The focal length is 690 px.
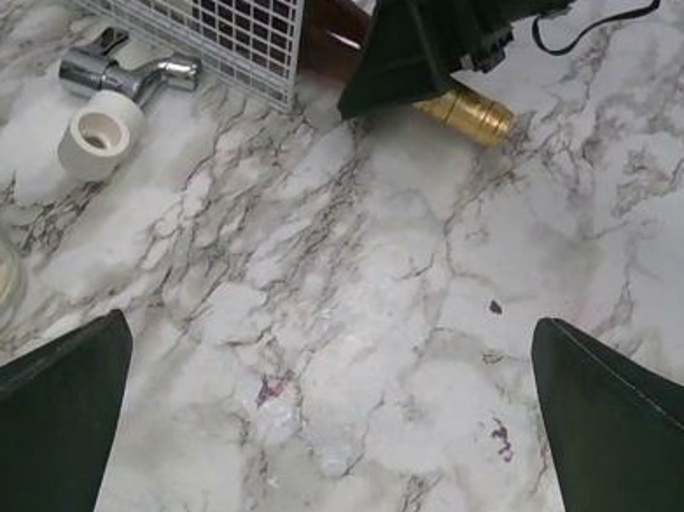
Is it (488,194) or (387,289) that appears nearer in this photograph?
(387,289)

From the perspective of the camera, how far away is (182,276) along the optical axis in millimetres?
413

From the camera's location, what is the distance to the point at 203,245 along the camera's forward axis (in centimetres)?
42.5

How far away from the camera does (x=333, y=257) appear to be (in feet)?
1.419

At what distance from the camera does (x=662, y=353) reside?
1.410ft

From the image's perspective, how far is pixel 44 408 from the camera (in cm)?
11.2

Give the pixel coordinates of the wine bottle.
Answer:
(326, 7)

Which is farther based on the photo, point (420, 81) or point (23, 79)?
point (23, 79)

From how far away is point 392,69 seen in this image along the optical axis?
40.9 centimetres

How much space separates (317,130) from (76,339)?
1.197ft

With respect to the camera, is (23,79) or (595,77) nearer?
(23,79)

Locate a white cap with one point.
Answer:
[97,138]

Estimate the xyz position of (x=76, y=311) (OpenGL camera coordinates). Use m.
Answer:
(-0.152, -0.032, -0.395)

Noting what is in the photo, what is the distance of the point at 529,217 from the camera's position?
0.465 m

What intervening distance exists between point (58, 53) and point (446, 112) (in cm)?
27.3

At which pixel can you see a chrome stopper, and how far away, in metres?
(130, 74), 0.451 metres

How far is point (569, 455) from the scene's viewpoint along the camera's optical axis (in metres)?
0.125

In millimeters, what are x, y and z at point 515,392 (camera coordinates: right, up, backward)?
(103, -81, -406)

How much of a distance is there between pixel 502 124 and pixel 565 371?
13.47 inches

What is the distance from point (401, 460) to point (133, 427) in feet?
0.479
